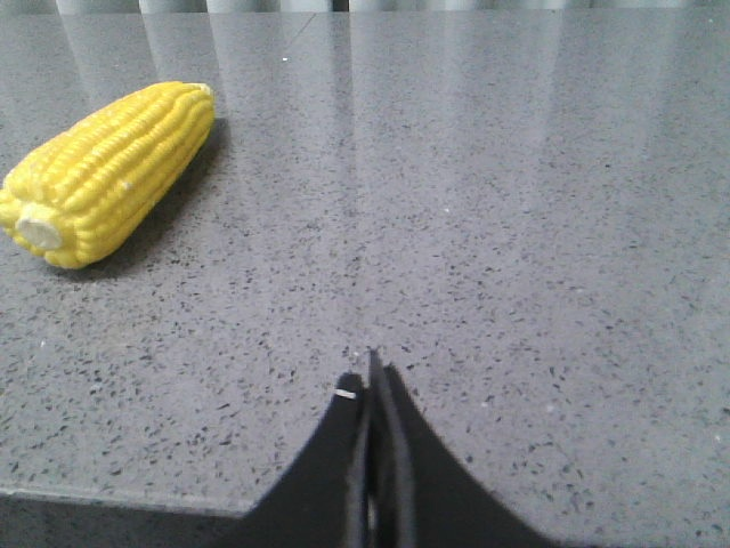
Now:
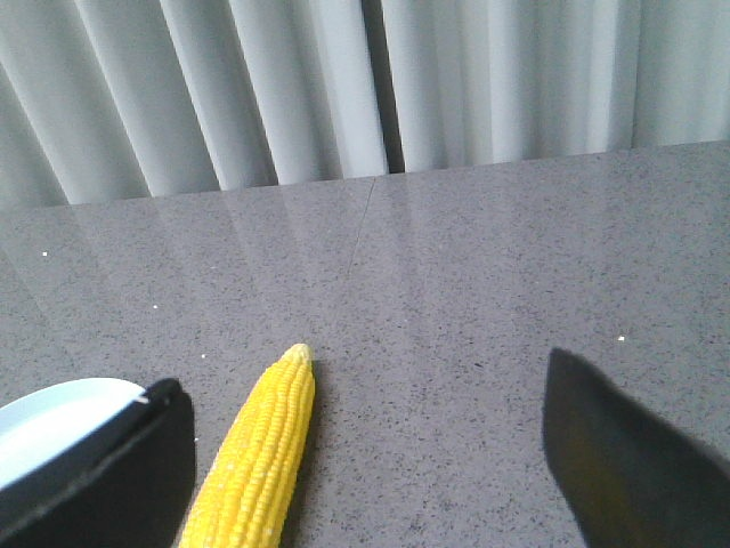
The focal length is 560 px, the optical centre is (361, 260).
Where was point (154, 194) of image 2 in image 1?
[63, 12]
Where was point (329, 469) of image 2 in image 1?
[218, 187]
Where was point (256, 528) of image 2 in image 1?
[107, 173]
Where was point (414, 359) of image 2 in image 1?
[335, 121]
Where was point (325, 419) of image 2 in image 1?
[222, 155]
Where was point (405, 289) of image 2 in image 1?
[334, 78]
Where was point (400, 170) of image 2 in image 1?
[345, 10]
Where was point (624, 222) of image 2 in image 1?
[575, 47]
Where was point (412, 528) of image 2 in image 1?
[308, 227]
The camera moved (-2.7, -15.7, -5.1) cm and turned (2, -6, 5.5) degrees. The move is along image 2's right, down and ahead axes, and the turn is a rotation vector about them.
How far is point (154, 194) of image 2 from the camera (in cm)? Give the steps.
In image 1: (63, 12)
Lens distortion: small
With the camera's turn undone = (63, 12) rotated by (-2, 6, -5.5) degrees = (118, 71)
Shift in y = 71 - 194 = -123 px
Pixels from centre = 71 - 260 = -189 px
Depth = (focal length * move down - pixels from centre * move ahead) / shift = (560 * (-15.7) - (-189) * (-5.1)) / (-123) = (-8792 - 963.9) / (-123) = -9755.9 / (-123) = 79.3 cm
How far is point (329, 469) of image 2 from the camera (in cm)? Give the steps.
In image 1: (218, 187)
Lens distortion: small
With the camera's turn undone = (218, 187) rotated by (-2, 6, -5.5) degrees = (274, 219)
Shift in y = 219 - 469 = -250 px
Pixels from centre = 219 - 260 = -41 px
Depth = (focal length * move down - pixels from centre * move ahead) / shift = (560 * (-15.7) - (-41) * (-5.1)) / (-250) = (-8792 - 209.1) / (-250) = -9001.1 / (-250) = 36.0 cm
